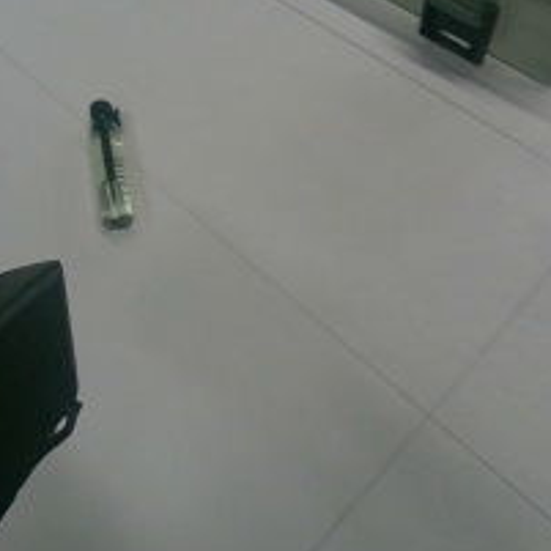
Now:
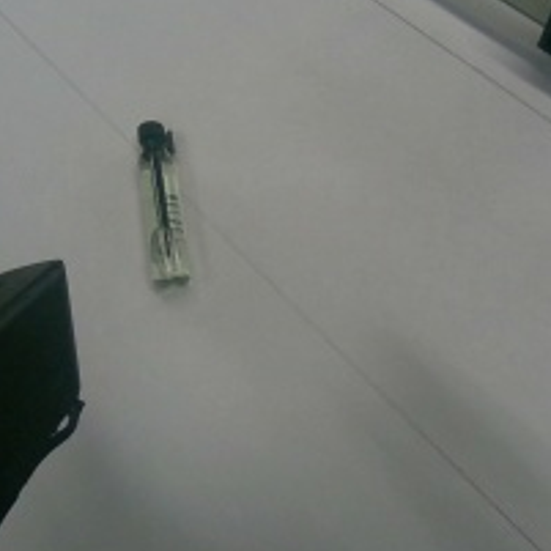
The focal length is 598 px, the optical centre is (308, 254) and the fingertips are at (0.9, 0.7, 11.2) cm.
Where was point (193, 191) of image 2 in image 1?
[136, 156]
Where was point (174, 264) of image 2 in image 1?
[119, 208]
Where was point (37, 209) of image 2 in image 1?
[3, 177]
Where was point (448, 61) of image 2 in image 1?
[349, 49]
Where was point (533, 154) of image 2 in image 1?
[417, 116]
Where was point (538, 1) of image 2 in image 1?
out of view
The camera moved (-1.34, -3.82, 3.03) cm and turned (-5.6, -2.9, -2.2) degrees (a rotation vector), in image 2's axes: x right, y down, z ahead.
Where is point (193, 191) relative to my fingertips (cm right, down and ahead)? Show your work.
In image 1: (136, 156)
Lens distortion: small
With the camera's turn undone = (136, 156) rotated by (5.6, 2.9, 2.2) degrees = (170, 90)
Parallax in y = 90 - 191 = -101 px
Pixels from centre = 90 - 254 = -164 px
Depth = (focal length · move down - pixels from centre · move ahead) / parallax = (598 · (-3.82) - (-164) · 3.03) / (-101) = (-2284.36 - (-496.92)) / (-101) = -1787.44 / (-101) = 17.7 cm
Right of the camera = (x - centre x) · depth / focal length = (193 - 308) · 17.7 / 598 = -3.4 cm
Down from the camera = (y - centre y) · depth / focal length = (191 - 254) · 17.7 / 598 = -1.9 cm
Offset = (right, down, depth) - fingertips = (-3.4, -1.9, 17.7) - (0.9, 0.7, 11.2) = (-4.3, -2.6, 6.5) cm
Between the fingers? no
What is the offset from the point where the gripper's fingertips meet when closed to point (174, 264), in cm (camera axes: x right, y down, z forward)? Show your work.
In image 1: (119, 208)
Lens distortion: small
With the camera's turn undone = (119, 208) rotated by (5.6, 2.9, 2.2) degrees = (153, 143)
Parallax in y = 143 - 264 = -121 px
Pixels from centre = 143 - 254 = -111 px
Depth = (focal length · move down - pixels from centre · move ahead) / parallax = (598 · (-3.82) - (-111) · 3.03) / (-121) = (-2284.36 - (-336.33)) / (-121) = -1948.03 / (-121) = 16.1 cm
Right of the camera = (x - centre x) · depth / focal length = (174 - 308) · 16.1 / 598 = -3.6 cm
Down from the camera = (y - centre y) · depth / focal length = (264 - 254) · 16.1 / 598 = 0.3 cm
Offset = (right, down, depth) - fingertips = (-3.6, 0.3, 16.1) - (0.9, 0.7, 11.2) = (-4.5, -0.4, 4.9) cm
Between the fingers? no
